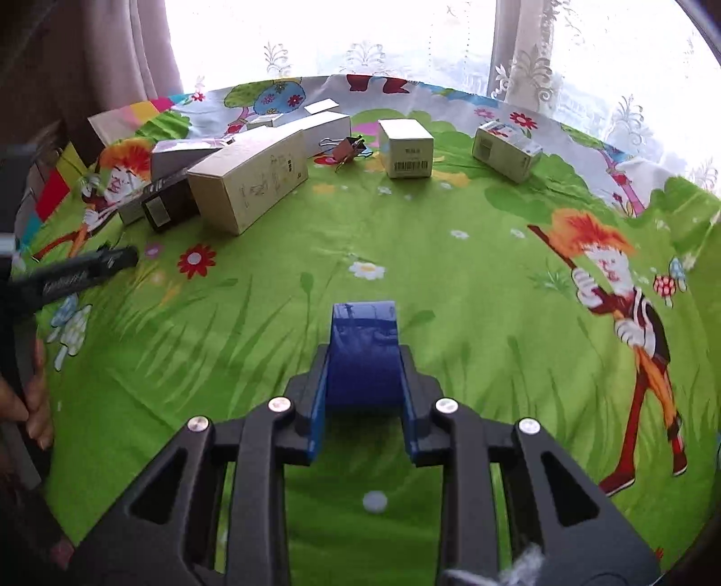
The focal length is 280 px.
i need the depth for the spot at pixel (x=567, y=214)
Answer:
21.4 cm from the camera.
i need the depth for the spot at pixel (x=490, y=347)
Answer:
13.1 cm from the camera.
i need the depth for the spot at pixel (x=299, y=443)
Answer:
6.5 cm from the camera.
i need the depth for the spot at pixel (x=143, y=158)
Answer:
29.6 cm from the camera.
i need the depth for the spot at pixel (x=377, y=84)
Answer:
35.6 cm from the camera.
